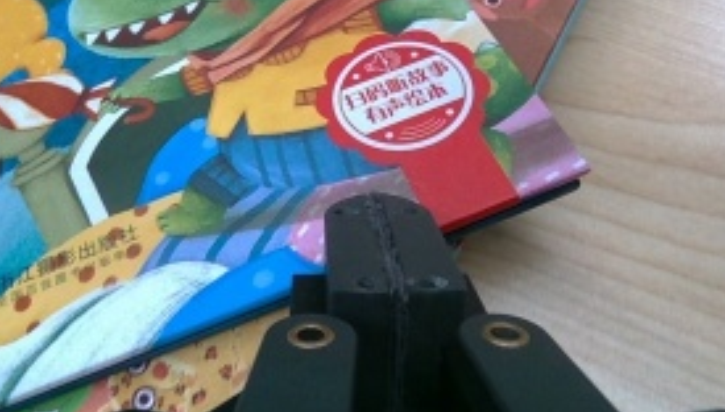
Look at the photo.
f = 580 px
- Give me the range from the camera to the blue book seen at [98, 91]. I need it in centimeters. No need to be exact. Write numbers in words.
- Thirteen centimetres.
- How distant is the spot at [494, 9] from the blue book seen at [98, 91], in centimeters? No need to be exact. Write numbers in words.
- Ten centimetres.
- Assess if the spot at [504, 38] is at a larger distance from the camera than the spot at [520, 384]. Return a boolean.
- True
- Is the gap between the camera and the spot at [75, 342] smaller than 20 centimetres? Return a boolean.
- True
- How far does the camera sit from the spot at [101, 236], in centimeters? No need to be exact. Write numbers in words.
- Ten centimetres.
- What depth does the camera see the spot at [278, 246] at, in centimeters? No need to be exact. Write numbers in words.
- Ten centimetres.
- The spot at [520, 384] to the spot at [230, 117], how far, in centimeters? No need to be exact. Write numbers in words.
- Eight centimetres.
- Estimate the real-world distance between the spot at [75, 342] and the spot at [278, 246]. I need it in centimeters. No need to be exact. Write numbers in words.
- Four centimetres.
